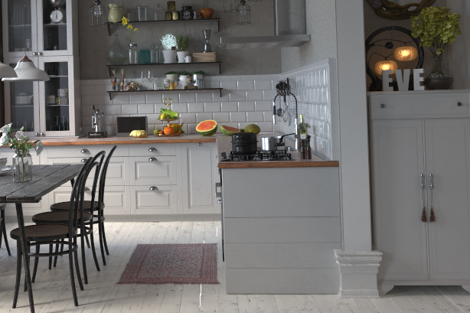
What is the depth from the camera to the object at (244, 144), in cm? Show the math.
Edges: (231, 143), (257, 143)
Real span across the view ≈ 17.5 cm
Span in pixels = 257 - 231 = 26 px
Focal length ≈ 680 px
Distance = focal length × real span / span in pixels = 680 × 17.5 / 26 = 457.7 cm
